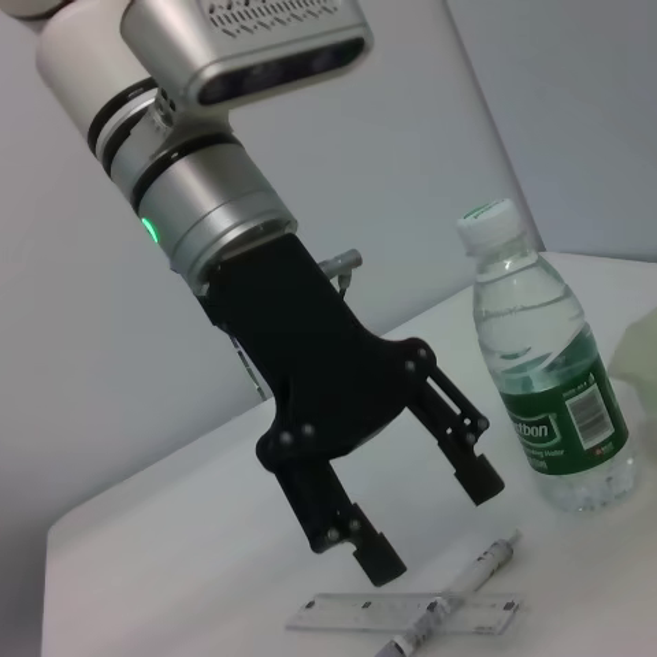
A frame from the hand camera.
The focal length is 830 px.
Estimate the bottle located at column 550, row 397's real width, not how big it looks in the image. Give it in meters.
0.058 m

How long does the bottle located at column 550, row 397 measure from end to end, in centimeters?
17.8 cm

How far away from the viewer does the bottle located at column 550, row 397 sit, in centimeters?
43.7 cm

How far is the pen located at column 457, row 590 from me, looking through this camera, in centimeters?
43.6 cm

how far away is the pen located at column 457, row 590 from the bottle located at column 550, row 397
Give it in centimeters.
11.2 cm

